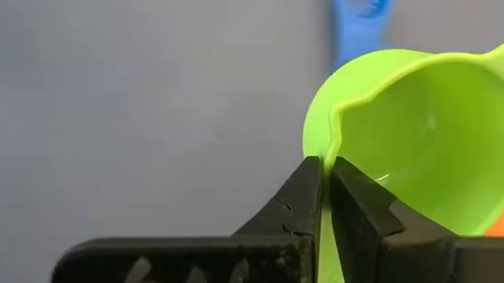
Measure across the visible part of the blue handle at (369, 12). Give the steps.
Actual size ≈ 4.9 cm
Edges: (335, 14), (389, 12)
Apparent size = √((389 − 335)² + (14 − 12)²) = 54 px
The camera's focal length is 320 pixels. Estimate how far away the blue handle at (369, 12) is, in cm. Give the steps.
Depth = focal length × actual size ÷ apparent size = 320 × 4.9 ÷ 54 = 29.0 cm
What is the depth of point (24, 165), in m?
0.250
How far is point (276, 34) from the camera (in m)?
0.305
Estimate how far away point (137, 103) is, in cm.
27.3
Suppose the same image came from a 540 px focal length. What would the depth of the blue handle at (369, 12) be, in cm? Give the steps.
Depth = focal length × actual size ÷ apparent size = 540 × 4.9 ÷ 54 = 49.0 cm
